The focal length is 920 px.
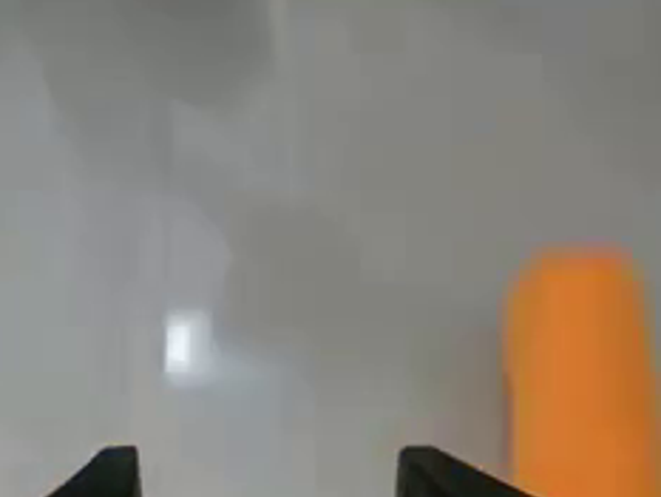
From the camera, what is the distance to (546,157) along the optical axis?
0.473m

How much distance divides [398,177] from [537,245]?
0.074 m

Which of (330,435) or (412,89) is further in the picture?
(412,89)

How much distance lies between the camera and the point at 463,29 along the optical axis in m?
0.521

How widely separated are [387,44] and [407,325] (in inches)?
6.72

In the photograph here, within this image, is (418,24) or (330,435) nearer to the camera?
(330,435)

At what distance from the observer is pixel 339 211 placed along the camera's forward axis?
18.11 inches

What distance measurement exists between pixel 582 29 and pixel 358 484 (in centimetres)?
27.4

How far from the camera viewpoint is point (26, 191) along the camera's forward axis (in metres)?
0.473

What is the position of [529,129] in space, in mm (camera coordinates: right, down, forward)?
(95, -57, 484)

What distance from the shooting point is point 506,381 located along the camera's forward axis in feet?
1.344

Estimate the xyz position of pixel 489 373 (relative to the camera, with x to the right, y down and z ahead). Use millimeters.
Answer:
(67, 55, 412)

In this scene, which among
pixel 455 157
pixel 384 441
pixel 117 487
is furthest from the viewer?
pixel 455 157

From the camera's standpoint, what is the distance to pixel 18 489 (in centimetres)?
38.5

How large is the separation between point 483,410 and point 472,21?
0.226 metres

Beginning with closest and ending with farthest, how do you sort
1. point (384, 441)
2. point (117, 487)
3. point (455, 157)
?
point (117, 487)
point (384, 441)
point (455, 157)

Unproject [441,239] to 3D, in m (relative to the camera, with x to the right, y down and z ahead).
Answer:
(0.050, -0.003, 0.450)

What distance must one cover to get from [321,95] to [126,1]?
0.456 ft

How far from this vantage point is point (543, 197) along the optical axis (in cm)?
46.1

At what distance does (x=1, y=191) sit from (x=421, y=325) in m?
0.229

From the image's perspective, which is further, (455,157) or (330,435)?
(455,157)

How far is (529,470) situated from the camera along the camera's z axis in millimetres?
353

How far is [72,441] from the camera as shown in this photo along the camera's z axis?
0.397m
